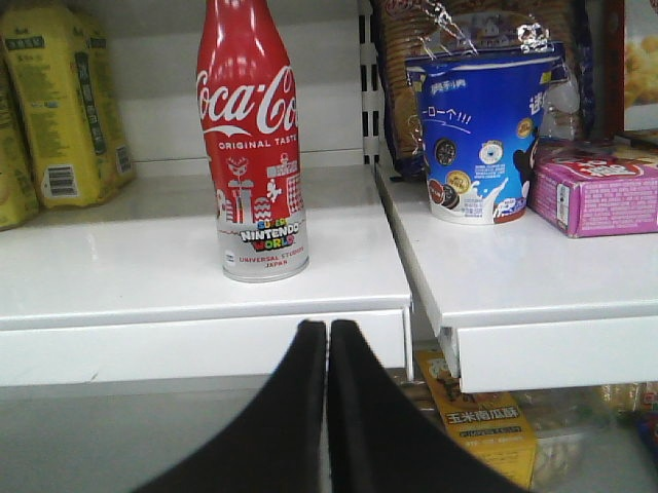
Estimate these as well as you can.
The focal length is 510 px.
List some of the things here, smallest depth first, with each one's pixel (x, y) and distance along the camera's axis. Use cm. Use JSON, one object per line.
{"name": "red coca-cola bottle", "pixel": [246, 88], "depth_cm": 25.0}
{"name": "pink box", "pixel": [582, 193], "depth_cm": 30.0}
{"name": "blue cup noodle container", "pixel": [480, 116], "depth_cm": 31.9}
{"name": "yellow box", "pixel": [46, 53], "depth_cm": 42.9}
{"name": "yellow box", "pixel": [492, 427], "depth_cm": 44.8}
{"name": "clear plastic package", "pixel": [562, 420], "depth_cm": 45.9}
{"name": "clear plastic package", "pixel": [403, 30], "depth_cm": 46.1}
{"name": "yellow box", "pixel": [121, 165], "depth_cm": 54.3}

